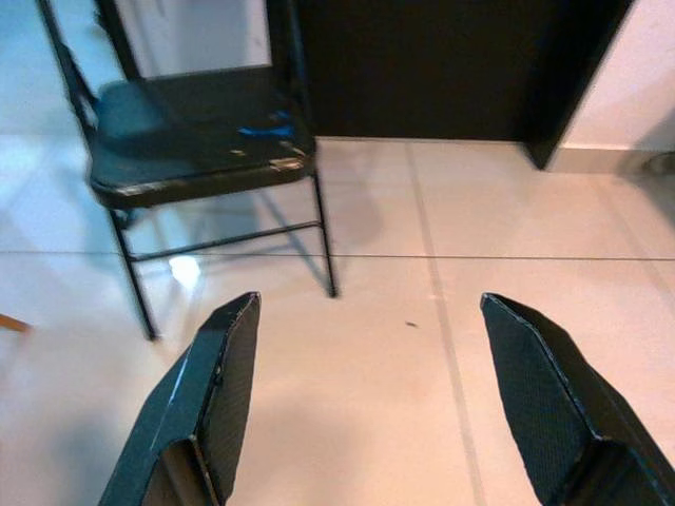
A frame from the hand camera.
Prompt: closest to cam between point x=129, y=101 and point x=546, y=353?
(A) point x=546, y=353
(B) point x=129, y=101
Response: (A) point x=546, y=353

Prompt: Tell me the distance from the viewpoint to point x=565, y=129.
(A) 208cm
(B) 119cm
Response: (B) 119cm

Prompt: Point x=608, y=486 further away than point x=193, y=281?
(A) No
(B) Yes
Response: (A) No

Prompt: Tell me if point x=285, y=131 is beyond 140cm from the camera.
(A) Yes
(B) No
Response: (B) No

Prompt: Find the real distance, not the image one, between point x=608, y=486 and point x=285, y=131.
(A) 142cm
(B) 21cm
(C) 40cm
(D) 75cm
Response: (D) 75cm

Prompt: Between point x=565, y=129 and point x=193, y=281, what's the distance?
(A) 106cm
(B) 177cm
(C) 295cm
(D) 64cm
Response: (A) 106cm

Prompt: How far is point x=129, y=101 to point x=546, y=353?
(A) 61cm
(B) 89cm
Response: (B) 89cm

